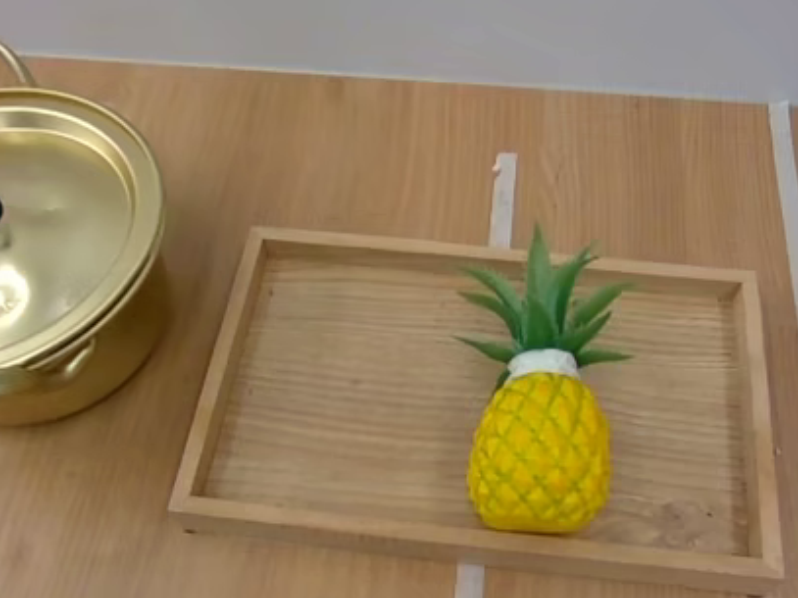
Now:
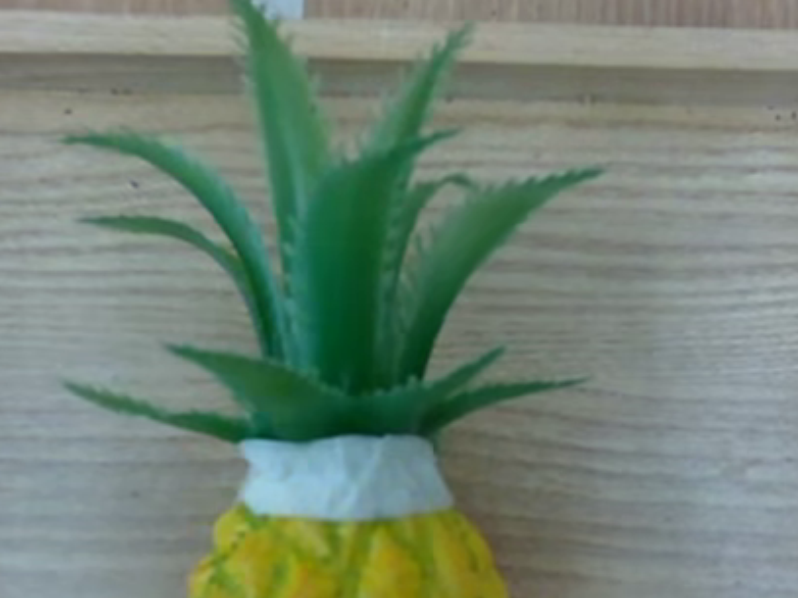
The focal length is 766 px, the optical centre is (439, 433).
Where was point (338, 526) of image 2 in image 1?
[552, 374]
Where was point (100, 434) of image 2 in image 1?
[420, 393]
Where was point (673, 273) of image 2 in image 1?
[665, 352]
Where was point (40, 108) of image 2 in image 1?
[405, 275]
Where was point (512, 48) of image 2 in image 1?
[601, 265]
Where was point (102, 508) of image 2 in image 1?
[418, 422]
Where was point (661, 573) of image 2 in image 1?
[663, 466]
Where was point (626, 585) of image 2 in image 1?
[648, 469]
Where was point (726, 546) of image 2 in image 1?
[692, 457]
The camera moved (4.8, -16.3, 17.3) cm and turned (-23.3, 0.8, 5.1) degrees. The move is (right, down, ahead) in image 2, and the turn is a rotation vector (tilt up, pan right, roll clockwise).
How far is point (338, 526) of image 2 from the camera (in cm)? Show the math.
Same point in image 1: (552, 374)
Lens distortion: small
Without the rotation = (552, 374) rotated by (23.3, -0.8, -5.1) degrees = (533, 20)
Disparity in y = 20 - 526 = -506 px
Pixels from centre = 20 - 433 = -413 px
Depth = (focal length * move down - pixels from centre * move ahead) / disparity = (766 * (-16.3) - (-413) * 17.3) / (-506) = (-12485.8 - (-7144.9)) / (-506) = -5340.9 / (-506) = 10.6 cm
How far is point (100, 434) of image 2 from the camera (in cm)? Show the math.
Same point in image 1: (420, 393)
Lens distortion: small
Without the rotation = (420, 393) rotated by (23.3, -0.8, -5.1) degrees = (387, 58)
Disparity in y = 58 - 434 = -376 px
Pixels from centre = 58 - 433 = -375 px
Depth = (focal length * move down - pixels from centre * move ahead) / disparity = (766 * (-16.3) - (-375) * 17.3) / (-376) = (-12485.8 - (-6487.5)) / (-376) = -5998.3 / (-376) = 16.0 cm
